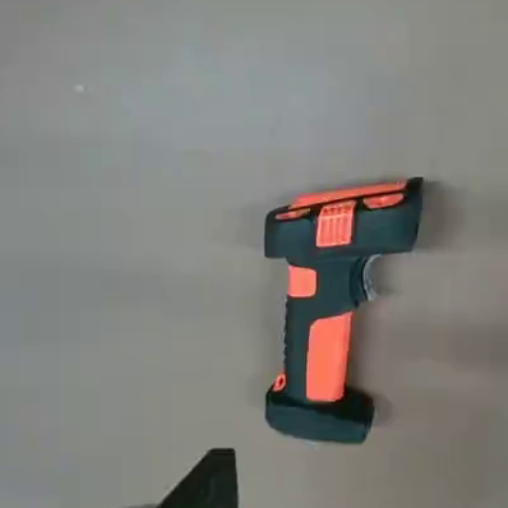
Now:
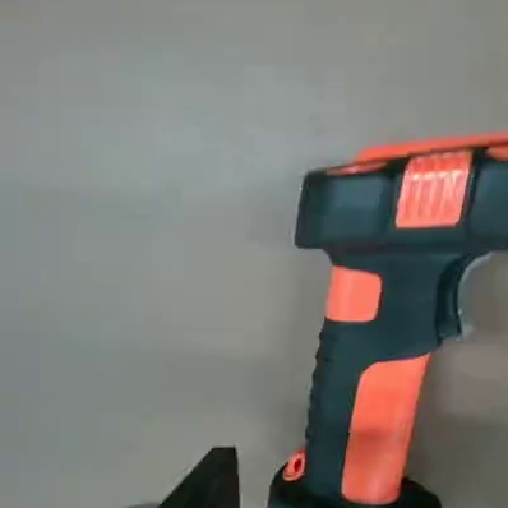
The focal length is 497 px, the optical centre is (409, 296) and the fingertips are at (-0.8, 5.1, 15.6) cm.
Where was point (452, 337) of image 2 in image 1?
[364, 301]
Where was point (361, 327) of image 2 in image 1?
[308, 299]
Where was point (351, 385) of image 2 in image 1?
[305, 333]
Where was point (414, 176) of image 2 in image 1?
[323, 218]
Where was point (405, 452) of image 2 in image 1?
[344, 370]
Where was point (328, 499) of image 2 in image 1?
[300, 400]
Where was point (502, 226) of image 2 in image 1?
[373, 243]
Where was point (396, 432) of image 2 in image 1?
[336, 359]
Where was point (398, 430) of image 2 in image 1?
[338, 358]
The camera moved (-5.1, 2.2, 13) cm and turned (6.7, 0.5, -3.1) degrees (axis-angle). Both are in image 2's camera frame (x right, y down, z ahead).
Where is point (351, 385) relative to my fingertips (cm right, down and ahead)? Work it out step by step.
Same point in image 1: (305, 333)
Lens distortion: small
Without the rotation = (305, 333) rotated by (-6.7, -0.5, 3.1) degrees = (295, 386)
Disparity in x = 295 − 351 = -56 px
Pixels from centre = 295 − 409 = -114 px
Depth = (focal length × move right − pixels from centre × move ahead) / disparity = (497 × (-5.1) − (-114) × 13) / (-56) = (-2534.7 − (-1482)) / (-56) = -1052.7 / (-56) = 18.8 cm
Right of the camera = (x − centre x) × depth / focal length = (351 − 409) × 18.8 / 497 = -2.2 cm
Down from the camera = (y − centre y) × depth / focal length = (385 − 296) × 18.8 / 497 = 3.4 cm
Offset = (right, down, depth) − fingertips = (-2.2, 3.4, 18.8) − (-0.8, 5.1, 15.6) = (-1.4, -1.7, 3.2) cm
Between the fingers? no
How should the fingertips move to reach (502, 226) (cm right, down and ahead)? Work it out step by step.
Same point in image 1: (373, 243)
Lens distortion: small
Without the rotation = (373, 243) rotated by (-6.7, -0.5, 3.1) degrees = (370, 299)
Disparity in x = 370 − 502 = -132 px
Pixels from centre = 370 − 409 = -39 px
Depth = (focal length × move right − pixels from centre × move ahead) / disparity = (497 × (-5.1) − (-39) × 13) / (-132) = (-2534.7 − (-507)) / (-132) = -2027.7 / (-132) = 15.4 cm
Right of the camera = (x − centre x) × depth / focal length = (502 − 409) × 15.4 / 497 = 2.9 cm
Down from the camera = (y − centre y) × depth / focal length = (226 − 296) × 15.4 / 497 = -2.2 cm
Offset = (right, down, depth) − fingertips = (2.9, -2.2, 15.4) − (-0.8, 5.1, 15.6) = (3.7, -7.3, -0.2) cm
Between the fingers? no
